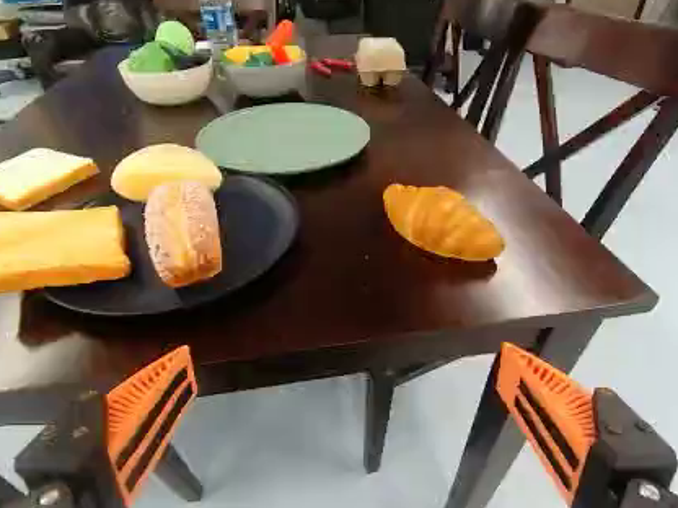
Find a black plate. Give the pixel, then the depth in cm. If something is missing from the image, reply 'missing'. (258,253), 37 cm
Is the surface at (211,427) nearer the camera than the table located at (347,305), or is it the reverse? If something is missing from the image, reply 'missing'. The table located at (347,305) is in front.
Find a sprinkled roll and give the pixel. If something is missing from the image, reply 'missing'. (183,233)
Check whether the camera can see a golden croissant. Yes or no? Yes.
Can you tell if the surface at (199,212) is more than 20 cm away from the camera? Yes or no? Yes.
